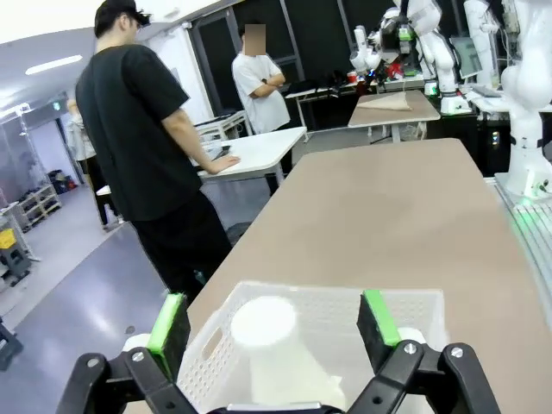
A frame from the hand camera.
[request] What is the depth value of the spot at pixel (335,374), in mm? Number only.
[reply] 342
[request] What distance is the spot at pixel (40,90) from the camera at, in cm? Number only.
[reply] 443.4
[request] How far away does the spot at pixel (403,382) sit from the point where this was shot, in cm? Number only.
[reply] 8.4
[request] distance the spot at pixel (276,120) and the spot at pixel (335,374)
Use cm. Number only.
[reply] 233.3
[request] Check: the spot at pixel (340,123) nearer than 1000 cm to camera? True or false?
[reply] True
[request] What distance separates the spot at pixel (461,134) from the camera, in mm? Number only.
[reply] 1722
